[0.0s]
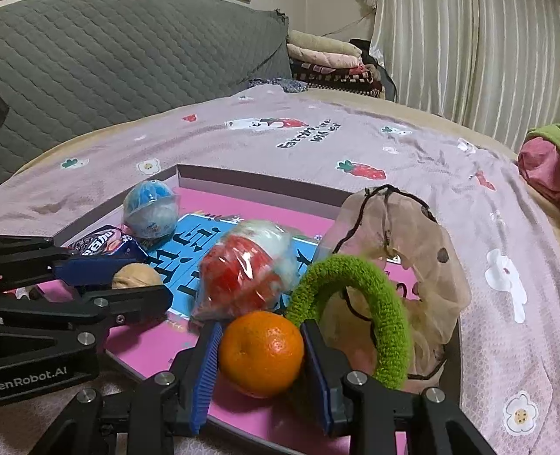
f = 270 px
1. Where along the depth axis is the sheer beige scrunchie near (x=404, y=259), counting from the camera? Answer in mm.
131 mm
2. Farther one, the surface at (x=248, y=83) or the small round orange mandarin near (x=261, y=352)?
the surface at (x=248, y=83)
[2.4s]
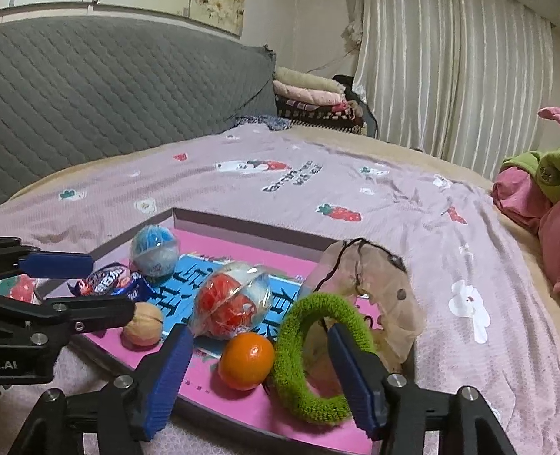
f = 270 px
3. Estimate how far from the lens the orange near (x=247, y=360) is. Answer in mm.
138 mm
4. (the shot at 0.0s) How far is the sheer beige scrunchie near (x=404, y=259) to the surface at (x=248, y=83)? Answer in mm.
1395 mm
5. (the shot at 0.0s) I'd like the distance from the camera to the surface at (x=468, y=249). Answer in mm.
239 mm
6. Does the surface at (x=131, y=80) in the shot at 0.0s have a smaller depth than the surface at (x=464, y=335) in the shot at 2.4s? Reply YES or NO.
NO
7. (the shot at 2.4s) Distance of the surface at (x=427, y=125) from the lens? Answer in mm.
2216 mm
